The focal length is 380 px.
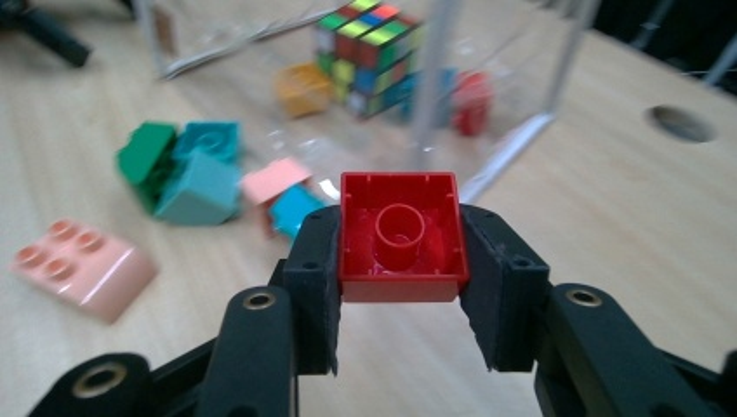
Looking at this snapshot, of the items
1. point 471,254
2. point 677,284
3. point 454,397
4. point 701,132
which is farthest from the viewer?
point 701,132

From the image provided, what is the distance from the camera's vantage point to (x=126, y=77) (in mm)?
294

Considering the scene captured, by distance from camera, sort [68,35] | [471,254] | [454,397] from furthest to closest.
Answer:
1. [68,35]
2. [454,397]
3. [471,254]

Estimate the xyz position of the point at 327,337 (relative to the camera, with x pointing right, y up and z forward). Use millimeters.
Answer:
(-8, -25, 73)

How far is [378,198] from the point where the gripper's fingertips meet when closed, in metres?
0.01

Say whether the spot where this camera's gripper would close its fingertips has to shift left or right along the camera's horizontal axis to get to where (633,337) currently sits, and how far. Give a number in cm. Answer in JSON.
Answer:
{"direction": "right", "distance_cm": 3.1}

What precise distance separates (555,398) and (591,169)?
0.24 m

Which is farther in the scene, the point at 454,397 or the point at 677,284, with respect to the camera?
the point at 677,284

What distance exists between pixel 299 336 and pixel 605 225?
22.9 cm

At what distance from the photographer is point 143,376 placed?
5.4cm

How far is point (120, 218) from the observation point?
0.689 feet

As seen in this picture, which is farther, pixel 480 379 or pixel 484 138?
pixel 484 138

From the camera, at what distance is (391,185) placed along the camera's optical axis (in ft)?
0.36

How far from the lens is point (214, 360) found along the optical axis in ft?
0.17

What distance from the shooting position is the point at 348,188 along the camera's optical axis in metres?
0.11

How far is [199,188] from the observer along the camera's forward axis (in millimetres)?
194

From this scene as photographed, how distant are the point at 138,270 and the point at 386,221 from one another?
0.14 meters

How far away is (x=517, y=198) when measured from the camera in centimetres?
24.3

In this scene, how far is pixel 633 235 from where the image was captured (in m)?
0.23

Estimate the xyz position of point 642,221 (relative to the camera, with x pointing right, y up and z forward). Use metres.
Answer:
(0.174, -0.008, 0.239)

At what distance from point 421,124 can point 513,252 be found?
2.73 inches

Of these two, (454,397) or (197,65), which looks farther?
(197,65)

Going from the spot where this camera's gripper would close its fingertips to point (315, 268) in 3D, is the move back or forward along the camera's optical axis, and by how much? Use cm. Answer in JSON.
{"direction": "back", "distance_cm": 4.1}

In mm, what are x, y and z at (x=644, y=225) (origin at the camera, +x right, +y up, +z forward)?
(174, -10, 237)

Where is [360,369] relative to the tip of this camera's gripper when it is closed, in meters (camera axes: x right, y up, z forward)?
(-0.012, -0.065, 0.056)

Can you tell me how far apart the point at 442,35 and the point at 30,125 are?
28.5 centimetres

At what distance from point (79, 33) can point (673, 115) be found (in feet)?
1.71
